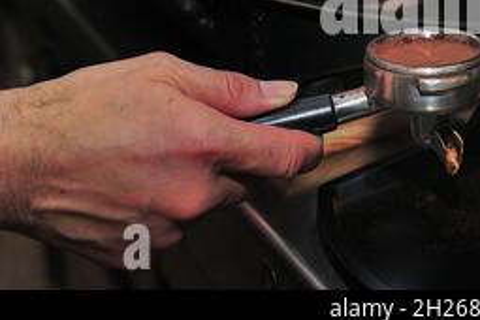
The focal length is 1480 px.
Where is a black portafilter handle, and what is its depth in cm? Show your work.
Pixel: (320, 113)
Edges: (253, 121), (371, 104)
Size in pixels = sqrt((371 - 253)^2 + (121 - 104)^2) = 119 px
Real size: about 7.2 cm
Distance = focal length * real size / size in pixels = 1480 * 7.2 / 119 = 89.5 cm
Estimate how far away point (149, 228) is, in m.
0.893
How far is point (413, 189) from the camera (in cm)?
95.9
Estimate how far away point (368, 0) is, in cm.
102.6
